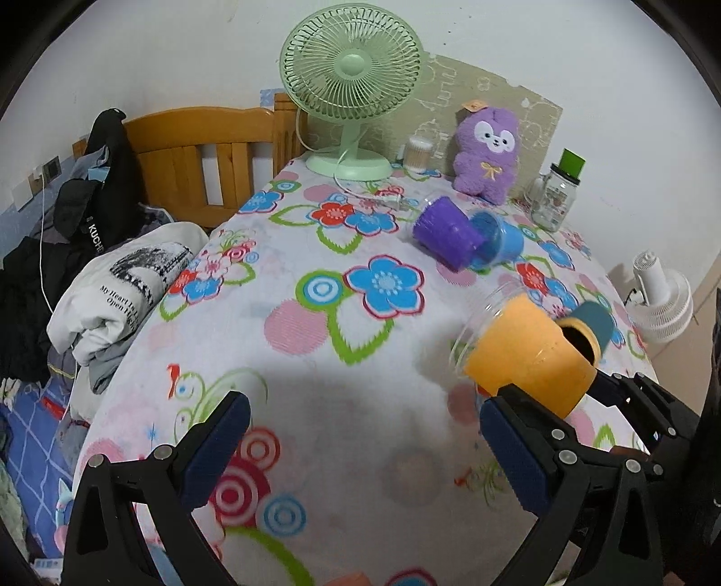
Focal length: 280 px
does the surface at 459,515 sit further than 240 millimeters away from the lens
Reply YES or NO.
NO
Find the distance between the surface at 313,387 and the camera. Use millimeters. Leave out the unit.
200
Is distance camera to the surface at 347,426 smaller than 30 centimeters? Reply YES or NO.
YES
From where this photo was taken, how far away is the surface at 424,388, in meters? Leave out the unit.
0.212
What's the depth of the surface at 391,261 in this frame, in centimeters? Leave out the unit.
31.3
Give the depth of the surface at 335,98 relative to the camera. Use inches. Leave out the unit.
12.6
